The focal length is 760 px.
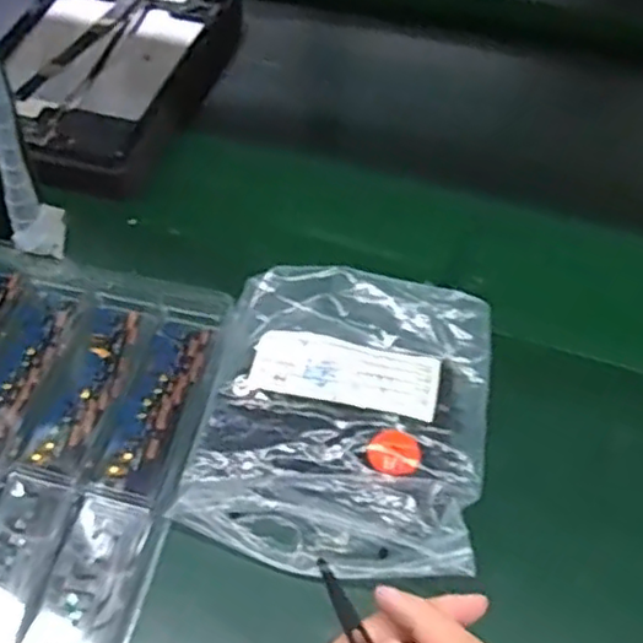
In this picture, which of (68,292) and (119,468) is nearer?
(119,468)

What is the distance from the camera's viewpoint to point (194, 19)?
2.074ft

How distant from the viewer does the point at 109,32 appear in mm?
611

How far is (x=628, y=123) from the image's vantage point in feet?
3.53

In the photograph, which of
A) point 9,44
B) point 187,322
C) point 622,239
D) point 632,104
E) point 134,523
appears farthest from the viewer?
point 632,104

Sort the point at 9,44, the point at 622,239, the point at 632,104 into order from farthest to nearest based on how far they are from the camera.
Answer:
the point at 632,104 > the point at 622,239 > the point at 9,44

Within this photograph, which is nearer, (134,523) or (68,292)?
(134,523)

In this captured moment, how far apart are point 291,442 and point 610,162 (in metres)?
0.84

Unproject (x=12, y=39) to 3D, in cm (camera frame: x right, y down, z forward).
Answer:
(-25.0, -22.6, 62.0)

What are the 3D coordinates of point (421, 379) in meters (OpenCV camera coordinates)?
(0.052, 0.032, 0.415)

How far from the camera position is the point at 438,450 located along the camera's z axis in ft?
1.30

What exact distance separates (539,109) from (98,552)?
880 millimetres

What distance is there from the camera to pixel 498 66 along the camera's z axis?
0.98 meters

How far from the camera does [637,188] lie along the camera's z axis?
1116 mm

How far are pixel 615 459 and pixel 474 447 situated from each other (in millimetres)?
303

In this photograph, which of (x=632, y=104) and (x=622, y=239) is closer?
(x=622, y=239)

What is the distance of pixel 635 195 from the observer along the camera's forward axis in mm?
1121

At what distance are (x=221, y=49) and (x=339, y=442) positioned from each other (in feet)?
1.19

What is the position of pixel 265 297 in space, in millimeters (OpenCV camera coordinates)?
(-33, -13, 446)

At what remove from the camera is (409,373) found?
1.367 ft

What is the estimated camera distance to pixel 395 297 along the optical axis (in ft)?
1.44

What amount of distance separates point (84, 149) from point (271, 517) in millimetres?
300

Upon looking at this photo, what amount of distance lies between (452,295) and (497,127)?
25.39 inches
